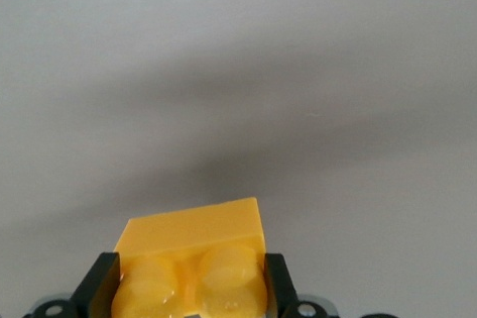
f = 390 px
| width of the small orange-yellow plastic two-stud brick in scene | 55 mm |
